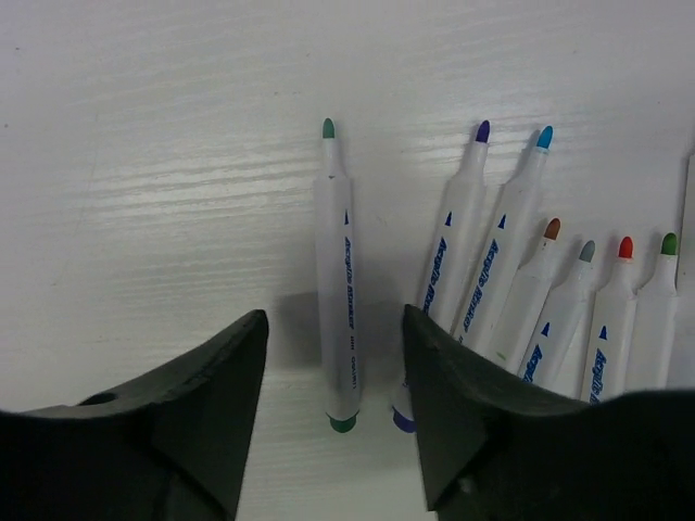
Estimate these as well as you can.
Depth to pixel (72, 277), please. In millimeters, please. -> Roughly 160 millimeters.
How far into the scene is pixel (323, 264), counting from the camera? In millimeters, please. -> The depth is 151 millimeters.
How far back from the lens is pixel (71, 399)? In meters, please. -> About 0.170 meters.
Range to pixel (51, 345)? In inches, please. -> It's 6.5 inches away.
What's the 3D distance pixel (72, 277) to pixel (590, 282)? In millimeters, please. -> The distance is about 189 millimeters.
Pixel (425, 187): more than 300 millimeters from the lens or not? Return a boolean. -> false
